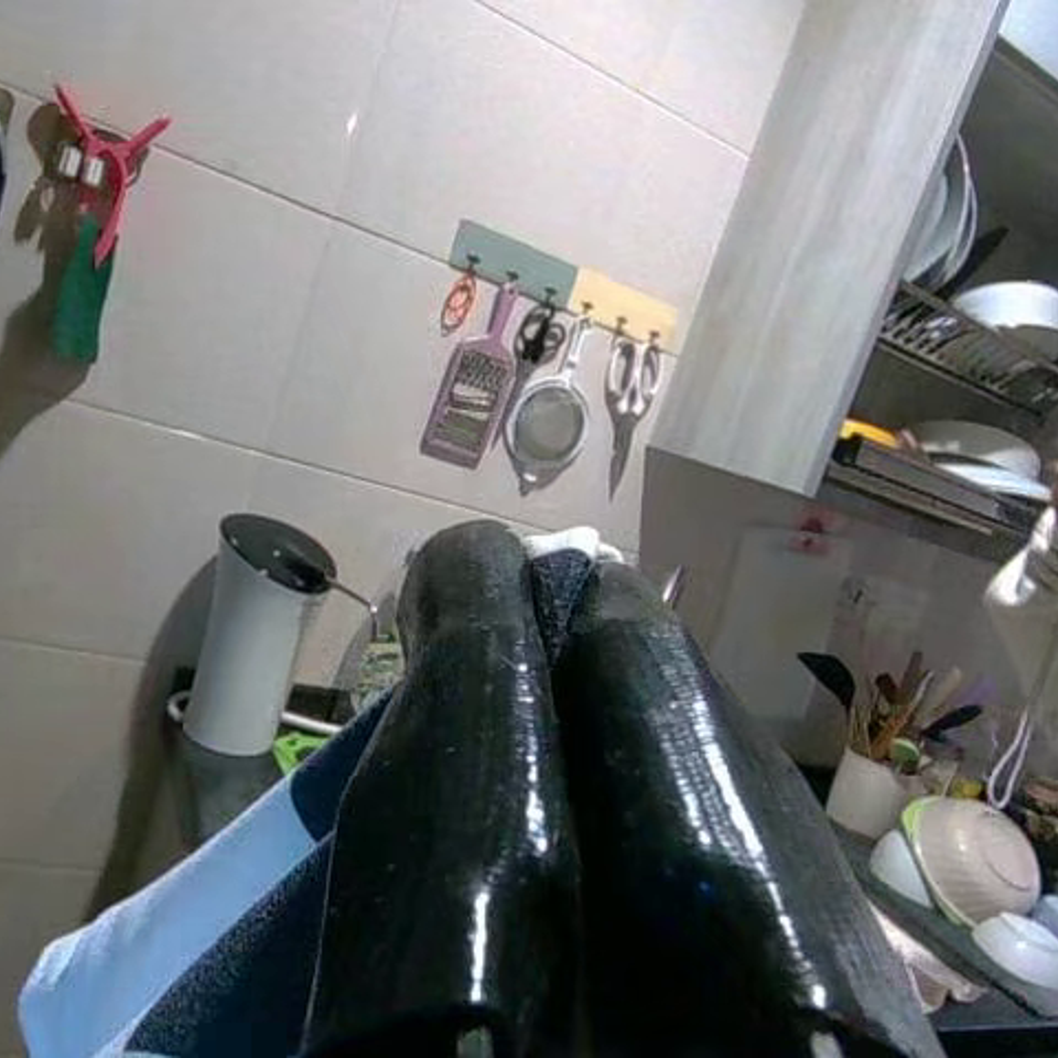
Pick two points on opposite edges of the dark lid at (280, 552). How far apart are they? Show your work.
Real size: about 13.4 cm
Opposite edges: (224, 518), (331, 583)
Size in pixels = sqrt((331 - 224)^2 + (583 - 518)^2) = 125 px
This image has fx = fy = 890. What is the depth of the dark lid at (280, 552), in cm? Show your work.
Distance from the camera = focal length * real size / size in pixels = 890 * 13.4 / 125 = 95.4 cm
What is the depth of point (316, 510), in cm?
101.7
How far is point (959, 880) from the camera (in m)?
1.123
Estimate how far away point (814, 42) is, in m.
1.045
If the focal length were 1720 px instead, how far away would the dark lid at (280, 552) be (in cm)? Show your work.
Distance from the camera = focal length * real size / size in pixels = 1720 * 13.4 / 125 = 184.4 cm
